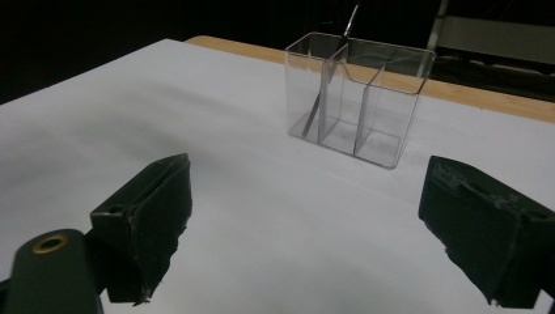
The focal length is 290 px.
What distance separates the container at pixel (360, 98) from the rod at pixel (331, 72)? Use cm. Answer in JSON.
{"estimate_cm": 3.5}
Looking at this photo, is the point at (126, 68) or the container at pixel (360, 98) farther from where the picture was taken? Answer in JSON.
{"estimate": "point at (126, 68)"}
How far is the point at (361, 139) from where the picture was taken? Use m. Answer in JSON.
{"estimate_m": 0.283}
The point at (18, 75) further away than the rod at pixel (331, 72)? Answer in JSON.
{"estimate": true}
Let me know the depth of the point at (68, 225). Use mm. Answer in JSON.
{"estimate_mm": 252}
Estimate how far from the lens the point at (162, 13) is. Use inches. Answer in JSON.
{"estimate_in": 36.0}
